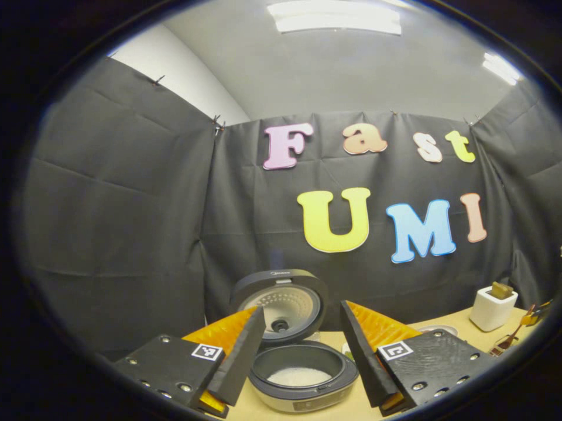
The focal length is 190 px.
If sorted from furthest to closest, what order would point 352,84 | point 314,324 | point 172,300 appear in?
point 352,84
point 172,300
point 314,324

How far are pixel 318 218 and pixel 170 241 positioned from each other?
71.7 centimetres

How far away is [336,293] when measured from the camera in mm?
726

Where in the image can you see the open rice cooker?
[301,350]

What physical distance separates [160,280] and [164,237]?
0.226 m

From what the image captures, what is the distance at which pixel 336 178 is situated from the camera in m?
0.885

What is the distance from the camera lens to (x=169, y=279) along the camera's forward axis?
2.288 ft

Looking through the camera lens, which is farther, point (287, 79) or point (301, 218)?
point (287, 79)

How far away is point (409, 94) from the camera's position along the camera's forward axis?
1.692 metres

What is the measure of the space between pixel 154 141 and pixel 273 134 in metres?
0.718

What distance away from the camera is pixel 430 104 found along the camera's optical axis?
169.5 centimetres

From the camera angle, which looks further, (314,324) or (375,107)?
(375,107)

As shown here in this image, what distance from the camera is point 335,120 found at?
3.349 feet

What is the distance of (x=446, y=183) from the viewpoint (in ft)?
2.290

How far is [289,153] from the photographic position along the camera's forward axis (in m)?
1.014

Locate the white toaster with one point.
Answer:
(493, 308)

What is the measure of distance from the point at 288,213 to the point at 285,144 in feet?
1.572

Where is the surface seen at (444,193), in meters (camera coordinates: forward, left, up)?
(0.690, -0.838, 0.103)

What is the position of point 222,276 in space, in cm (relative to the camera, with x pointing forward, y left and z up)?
(87.3, 30.9, -37.9)
